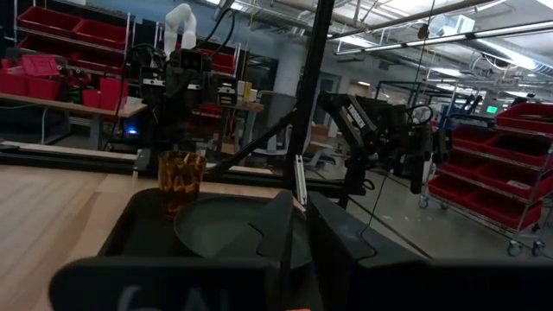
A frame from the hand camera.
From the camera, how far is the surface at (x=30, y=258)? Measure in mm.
350 millimetres.

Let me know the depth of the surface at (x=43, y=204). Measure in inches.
18.8 inches.

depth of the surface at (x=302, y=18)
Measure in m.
4.187 metres.

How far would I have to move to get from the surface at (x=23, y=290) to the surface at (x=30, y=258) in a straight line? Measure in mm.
63 millimetres.

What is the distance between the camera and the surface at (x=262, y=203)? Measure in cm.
62.8 centimetres.

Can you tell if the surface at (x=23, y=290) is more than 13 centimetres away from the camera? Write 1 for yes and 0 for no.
1

